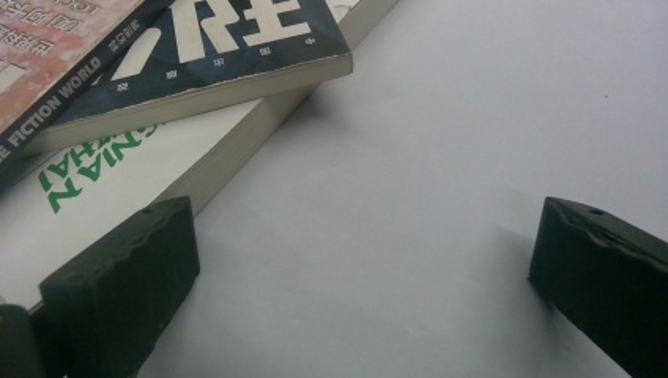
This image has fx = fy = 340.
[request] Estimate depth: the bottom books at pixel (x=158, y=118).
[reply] around 9.4 centimeters
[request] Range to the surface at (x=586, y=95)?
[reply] around 12.6 centimeters
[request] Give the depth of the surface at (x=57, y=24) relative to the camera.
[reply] around 9.5 centimeters
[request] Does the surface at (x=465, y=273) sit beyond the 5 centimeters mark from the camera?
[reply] yes
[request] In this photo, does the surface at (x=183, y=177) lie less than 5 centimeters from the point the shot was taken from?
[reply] no
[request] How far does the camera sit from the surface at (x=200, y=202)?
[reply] around 10.1 centimeters
